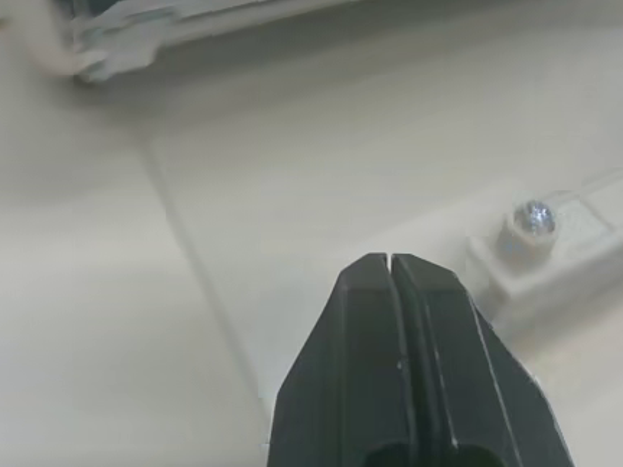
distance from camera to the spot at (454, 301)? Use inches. 2.9 inches
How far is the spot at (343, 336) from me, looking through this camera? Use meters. 0.069 meters
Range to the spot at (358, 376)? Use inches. 2.5 inches
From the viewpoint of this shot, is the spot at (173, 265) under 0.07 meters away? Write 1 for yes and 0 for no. 0
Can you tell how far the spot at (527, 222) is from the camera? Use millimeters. 117 millimeters
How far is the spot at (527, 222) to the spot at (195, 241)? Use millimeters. 92 millimeters
